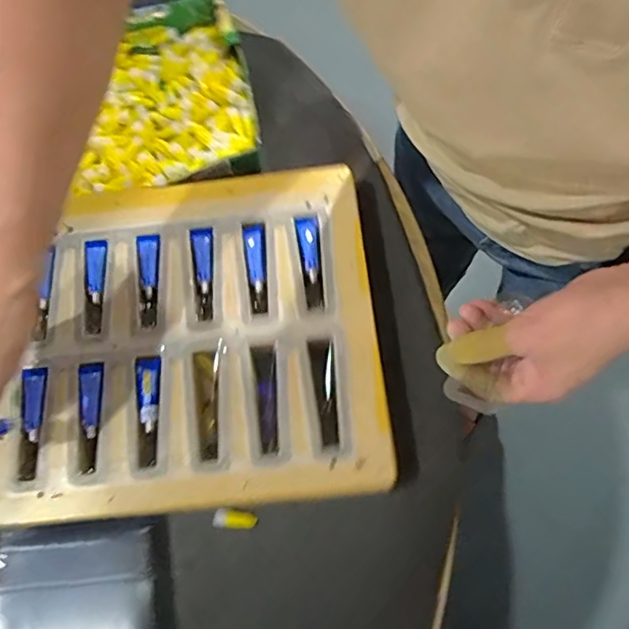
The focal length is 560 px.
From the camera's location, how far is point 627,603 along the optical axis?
3.368ft

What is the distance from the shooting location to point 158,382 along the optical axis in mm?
469

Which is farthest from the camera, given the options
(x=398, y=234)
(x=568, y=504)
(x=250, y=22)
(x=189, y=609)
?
(x=568, y=504)

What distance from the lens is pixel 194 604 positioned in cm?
43.8

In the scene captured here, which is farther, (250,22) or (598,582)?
(598,582)

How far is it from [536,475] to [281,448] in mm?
972

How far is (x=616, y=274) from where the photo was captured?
36.2cm

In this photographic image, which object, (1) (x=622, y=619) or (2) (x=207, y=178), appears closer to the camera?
(2) (x=207, y=178)

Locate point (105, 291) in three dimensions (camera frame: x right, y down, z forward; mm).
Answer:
(-188, -20, 500)

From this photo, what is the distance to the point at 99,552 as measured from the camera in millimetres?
437

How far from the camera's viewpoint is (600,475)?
1184 millimetres

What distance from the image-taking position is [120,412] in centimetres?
45.6

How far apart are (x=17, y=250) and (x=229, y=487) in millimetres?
231

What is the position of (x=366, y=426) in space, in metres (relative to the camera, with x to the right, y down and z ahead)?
(0.042, 0.090, 0.452)

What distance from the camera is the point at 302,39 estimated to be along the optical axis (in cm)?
64.4

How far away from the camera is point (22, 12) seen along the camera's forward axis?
31.2cm

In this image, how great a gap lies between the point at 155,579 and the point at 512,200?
0.398 m

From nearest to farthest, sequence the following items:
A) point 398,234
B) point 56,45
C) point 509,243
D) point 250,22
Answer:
point 56,45 → point 509,243 → point 398,234 → point 250,22

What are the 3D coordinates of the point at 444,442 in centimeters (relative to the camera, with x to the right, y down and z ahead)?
(10.8, 10.7, 47.0)

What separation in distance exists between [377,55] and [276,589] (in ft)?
1.301

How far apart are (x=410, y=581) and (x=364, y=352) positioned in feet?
0.603

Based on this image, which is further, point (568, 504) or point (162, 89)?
point (568, 504)

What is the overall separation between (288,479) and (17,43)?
13.48 inches
